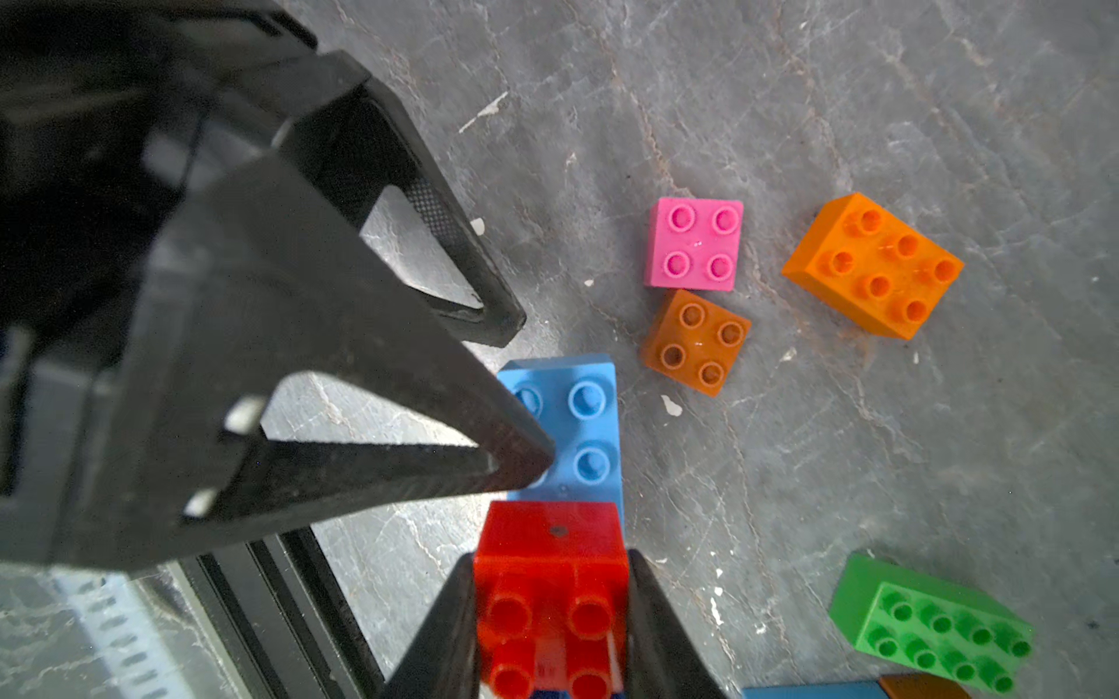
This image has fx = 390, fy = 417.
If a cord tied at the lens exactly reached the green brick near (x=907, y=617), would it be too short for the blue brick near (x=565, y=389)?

no

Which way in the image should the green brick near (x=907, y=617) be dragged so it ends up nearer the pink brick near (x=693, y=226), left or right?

left

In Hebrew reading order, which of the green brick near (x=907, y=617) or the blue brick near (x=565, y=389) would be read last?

the blue brick

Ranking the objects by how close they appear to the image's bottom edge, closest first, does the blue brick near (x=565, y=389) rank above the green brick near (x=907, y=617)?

no

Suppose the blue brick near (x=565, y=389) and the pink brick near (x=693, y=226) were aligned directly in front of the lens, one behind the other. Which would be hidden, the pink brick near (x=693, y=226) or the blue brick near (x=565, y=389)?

the pink brick

